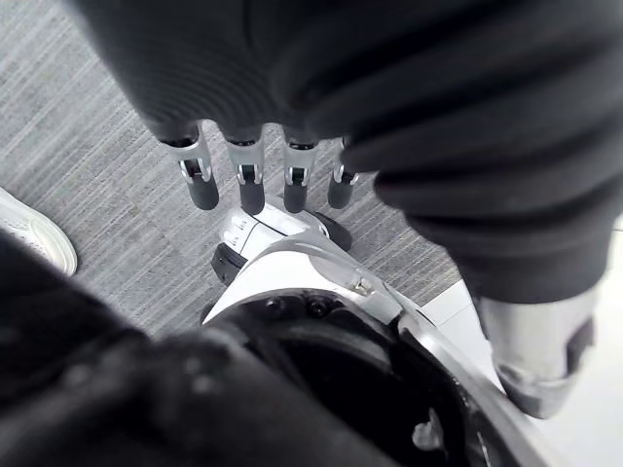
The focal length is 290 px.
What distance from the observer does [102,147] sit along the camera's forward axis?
532 mm

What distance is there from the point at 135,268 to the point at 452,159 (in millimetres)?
692

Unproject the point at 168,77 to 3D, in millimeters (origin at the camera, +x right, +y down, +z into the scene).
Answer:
(-40, -43, 77)

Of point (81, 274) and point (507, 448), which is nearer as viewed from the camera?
point (507, 448)

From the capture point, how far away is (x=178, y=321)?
65.2 centimetres

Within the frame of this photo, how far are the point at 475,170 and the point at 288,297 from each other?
84mm

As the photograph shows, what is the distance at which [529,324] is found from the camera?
3.32 inches

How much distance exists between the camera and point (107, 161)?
54.3 centimetres

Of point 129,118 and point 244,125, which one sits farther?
point 129,118

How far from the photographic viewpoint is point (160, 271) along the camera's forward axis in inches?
24.27

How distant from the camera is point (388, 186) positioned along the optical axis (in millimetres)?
75

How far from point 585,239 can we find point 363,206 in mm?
517

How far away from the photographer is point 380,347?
105 mm

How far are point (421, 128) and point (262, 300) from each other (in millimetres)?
89

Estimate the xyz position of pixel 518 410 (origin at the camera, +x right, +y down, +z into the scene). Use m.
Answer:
(0.067, 0.057, 0.100)

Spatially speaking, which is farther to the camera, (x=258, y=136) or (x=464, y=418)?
(x=258, y=136)

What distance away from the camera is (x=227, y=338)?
0.268 feet
